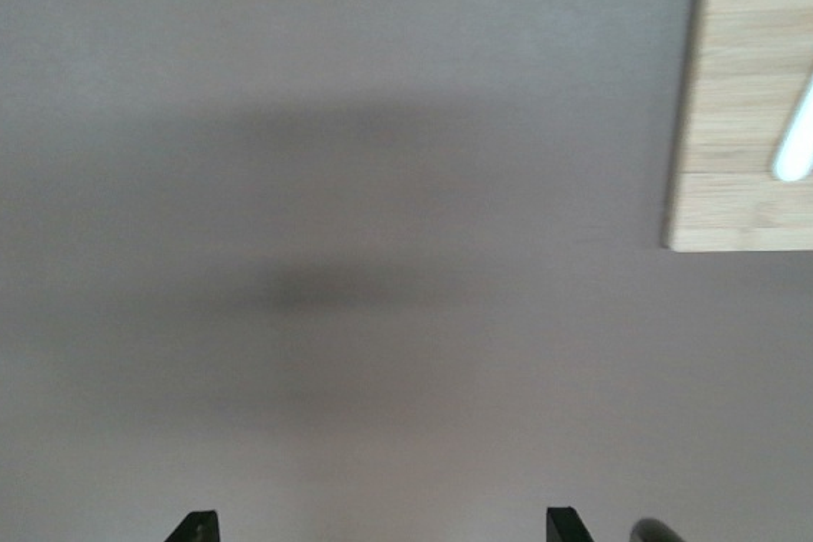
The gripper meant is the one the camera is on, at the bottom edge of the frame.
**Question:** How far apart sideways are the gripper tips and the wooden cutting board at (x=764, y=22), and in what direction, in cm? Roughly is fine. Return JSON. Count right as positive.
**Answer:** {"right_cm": 22}

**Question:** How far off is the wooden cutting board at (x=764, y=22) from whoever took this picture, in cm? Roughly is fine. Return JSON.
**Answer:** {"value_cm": 33}

